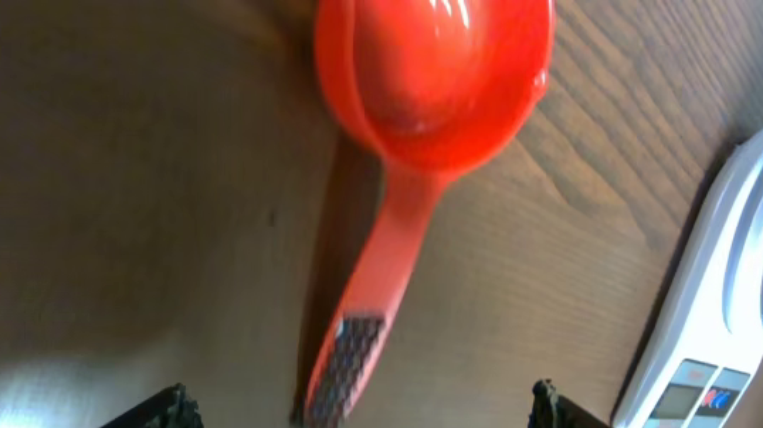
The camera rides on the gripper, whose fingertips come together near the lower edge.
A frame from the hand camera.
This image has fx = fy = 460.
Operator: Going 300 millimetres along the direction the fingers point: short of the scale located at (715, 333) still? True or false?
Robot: False
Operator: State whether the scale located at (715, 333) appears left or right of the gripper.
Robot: Should be right.
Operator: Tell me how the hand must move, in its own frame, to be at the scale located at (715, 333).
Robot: Move 206 millimetres to the right, 88 millimetres down and 152 millimetres forward.
